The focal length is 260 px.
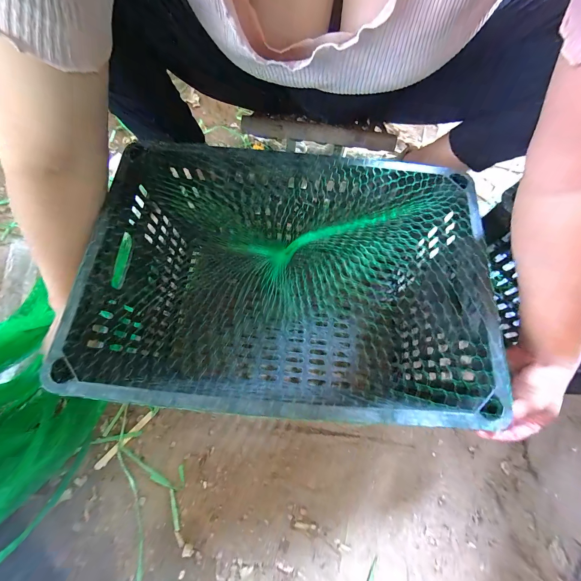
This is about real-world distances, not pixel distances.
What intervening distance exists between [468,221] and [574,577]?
539mm

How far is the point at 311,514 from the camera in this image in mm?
391

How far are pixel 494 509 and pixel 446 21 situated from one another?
1.994 ft

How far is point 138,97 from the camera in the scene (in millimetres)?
334

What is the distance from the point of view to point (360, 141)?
462 millimetres

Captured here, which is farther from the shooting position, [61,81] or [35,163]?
[35,163]

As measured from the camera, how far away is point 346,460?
41.3 centimetres

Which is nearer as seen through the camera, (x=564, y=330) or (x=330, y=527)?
(x=564, y=330)

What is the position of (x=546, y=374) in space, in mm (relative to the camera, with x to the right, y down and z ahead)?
(281, 92, 283)

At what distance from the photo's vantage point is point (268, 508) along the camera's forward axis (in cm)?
39.4

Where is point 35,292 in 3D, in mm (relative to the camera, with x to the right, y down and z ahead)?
(-465, 4, 470)

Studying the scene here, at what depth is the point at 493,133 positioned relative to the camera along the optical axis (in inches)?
15.08

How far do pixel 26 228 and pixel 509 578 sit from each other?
0.768m

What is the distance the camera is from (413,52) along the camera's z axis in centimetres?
20.1

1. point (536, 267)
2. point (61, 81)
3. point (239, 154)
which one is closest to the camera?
point (61, 81)

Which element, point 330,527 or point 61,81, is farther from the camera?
point 330,527

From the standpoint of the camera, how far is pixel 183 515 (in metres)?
0.392

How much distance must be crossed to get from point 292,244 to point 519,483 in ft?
1.698

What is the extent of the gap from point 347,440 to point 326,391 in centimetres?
9.1

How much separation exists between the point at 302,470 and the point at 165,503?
0.712 feet

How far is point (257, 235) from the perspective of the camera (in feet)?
1.544

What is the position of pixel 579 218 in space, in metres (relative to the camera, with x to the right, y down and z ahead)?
(0.249, -0.062, 0.223)

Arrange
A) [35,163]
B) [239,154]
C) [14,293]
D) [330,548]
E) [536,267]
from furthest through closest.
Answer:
[14,293] → [330,548] → [239,154] → [536,267] → [35,163]
